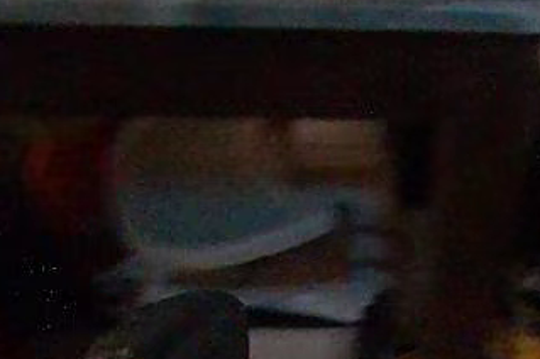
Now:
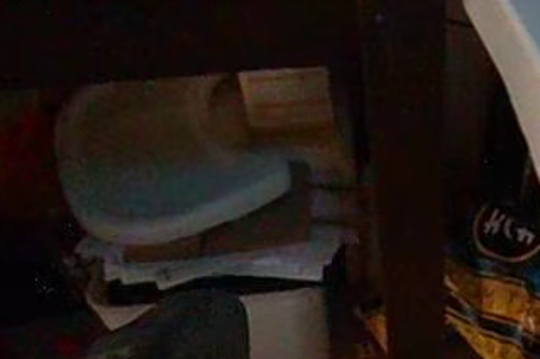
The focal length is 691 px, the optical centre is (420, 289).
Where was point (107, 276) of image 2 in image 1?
[146, 296]
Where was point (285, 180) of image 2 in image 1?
[328, 220]
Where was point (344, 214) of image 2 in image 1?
[386, 258]
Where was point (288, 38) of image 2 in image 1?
[378, 93]
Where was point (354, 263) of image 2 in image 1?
[390, 308]
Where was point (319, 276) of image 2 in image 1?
[356, 318]
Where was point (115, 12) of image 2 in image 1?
[217, 56]
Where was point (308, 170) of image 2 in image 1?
[353, 211]
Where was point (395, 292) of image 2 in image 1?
[441, 344]
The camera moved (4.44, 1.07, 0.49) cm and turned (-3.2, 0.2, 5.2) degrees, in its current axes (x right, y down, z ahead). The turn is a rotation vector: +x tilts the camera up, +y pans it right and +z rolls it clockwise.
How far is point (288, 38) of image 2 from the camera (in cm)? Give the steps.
In image 1: (378, 93)
Lens distortion: small
Without the rotation = (378, 93) rotated by (3.2, -0.2, -5.2) degrees = (355, 55)
Disparity in x = 355 − 288 = 67 px
Pixels from centre = 355 − 420 = -65 px
Depth = (focal length × move right − pixels from centre × move ahead) / disparity = (691 × 4.44 − (-65) × 0.49) / 67 = (3068.04 − (-31.85)) / 67 = 3099.89 / 67 = 46.3 cm
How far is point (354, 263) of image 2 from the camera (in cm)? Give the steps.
In image 1: (390, 308)
Lens distortion: small
Without the rotation = (390, 308) rotated by (3.2, -0.2, -5.2) degrees = (388, 272)
Disparity in x = 388 − 354 = 34 px
Pixels from centre = 388 − 420 = -32 px
Depth = (focal length × move right − pixels from centre × move ahead) / disparity = (691 × 4.44 − (-32) × 0.49) / 34 = (3068.04 − (-15.68)) / 34 = 3083.72 / 34 = 90.7 cm
